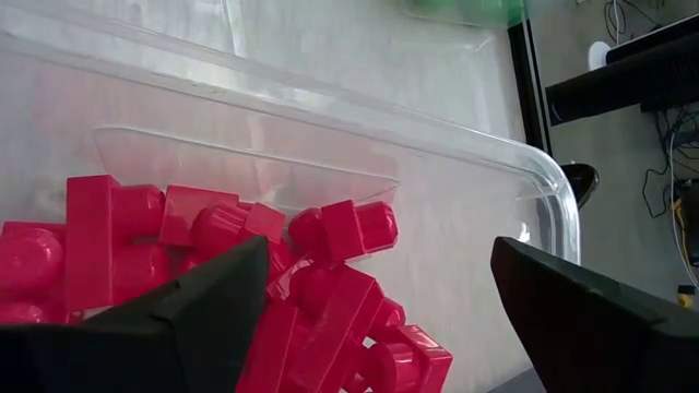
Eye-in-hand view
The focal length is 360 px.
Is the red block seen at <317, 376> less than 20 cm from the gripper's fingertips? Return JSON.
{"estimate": true}
